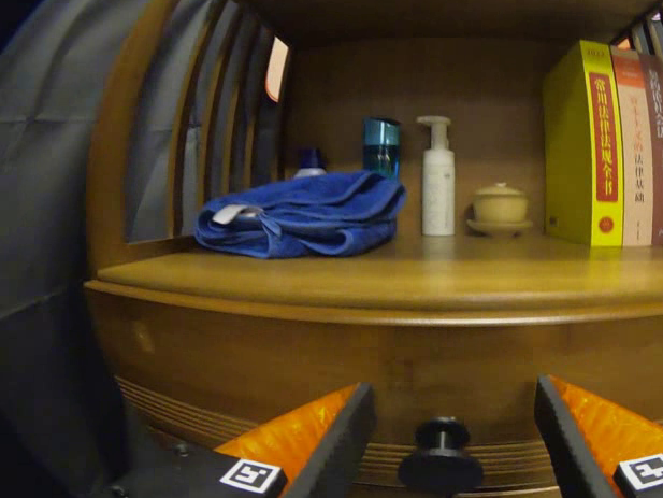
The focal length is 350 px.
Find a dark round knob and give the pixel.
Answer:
(441, 456)

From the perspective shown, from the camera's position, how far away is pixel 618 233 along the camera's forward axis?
0.893 ft

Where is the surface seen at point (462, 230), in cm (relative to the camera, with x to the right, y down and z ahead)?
(18.4, -3.0, 47.2)

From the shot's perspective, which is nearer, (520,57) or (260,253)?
(260,253)

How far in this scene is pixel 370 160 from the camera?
0.47 metres

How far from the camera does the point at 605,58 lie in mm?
249

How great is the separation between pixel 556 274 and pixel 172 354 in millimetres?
262

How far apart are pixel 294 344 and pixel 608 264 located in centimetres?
22.0

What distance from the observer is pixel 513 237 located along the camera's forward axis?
394mm

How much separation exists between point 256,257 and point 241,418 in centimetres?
14.8

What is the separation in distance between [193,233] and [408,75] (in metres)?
0.42

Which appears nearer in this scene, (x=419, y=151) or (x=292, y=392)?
(x=292, y=392)

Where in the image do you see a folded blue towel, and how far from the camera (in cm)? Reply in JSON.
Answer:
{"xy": [302, 214], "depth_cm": 29.7}

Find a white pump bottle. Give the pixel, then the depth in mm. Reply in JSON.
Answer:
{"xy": [436, 176], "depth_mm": 449}

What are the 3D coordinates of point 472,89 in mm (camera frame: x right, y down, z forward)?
(202, -294, 474)

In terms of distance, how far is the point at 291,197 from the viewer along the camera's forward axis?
0.32 metres

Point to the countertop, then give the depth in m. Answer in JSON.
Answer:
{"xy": [447, 276], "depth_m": 0.197}

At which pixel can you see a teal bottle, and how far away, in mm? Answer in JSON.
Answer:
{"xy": [380, 146], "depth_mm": 461}

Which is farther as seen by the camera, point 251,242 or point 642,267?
point 251,242

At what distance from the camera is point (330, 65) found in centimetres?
54.9

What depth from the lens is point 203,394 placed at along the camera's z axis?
216 mm

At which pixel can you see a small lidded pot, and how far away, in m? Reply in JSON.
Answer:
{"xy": [500, 207], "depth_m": 0.393}

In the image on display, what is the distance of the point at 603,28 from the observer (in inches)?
12.19
